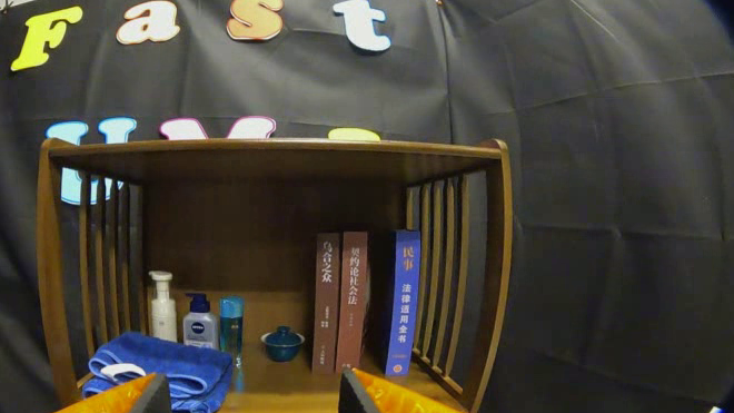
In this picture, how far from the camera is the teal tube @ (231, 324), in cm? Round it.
approx. 54 centimeters
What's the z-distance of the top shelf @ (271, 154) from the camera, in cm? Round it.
approx. 41 centimeters
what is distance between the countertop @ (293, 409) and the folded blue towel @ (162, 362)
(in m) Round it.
approx. 0.19 meters
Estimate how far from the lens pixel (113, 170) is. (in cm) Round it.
approx. 45 centimeters
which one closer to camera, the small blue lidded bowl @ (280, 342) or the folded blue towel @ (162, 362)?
the folded blue towel
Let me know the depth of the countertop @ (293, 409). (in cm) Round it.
approx. 41 centimeters
